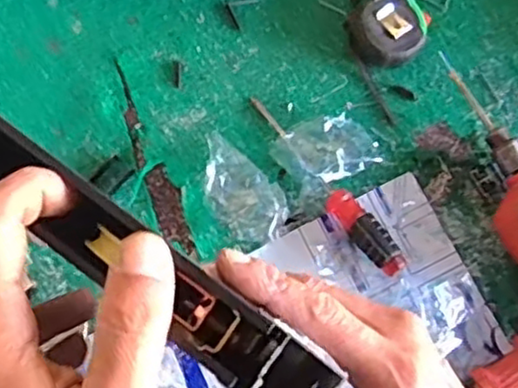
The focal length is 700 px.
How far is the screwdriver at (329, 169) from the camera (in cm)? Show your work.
Edges: (252, 98), (392, 277)
Physical span across the line of sight ≈ 23.0 cm
Span in the image = √((392 - 252)² + (277 - 98)²) = 227 px
Depth = focal length · physical span / span in the image = 700 · 23.0 / 227 = 70.9 cm
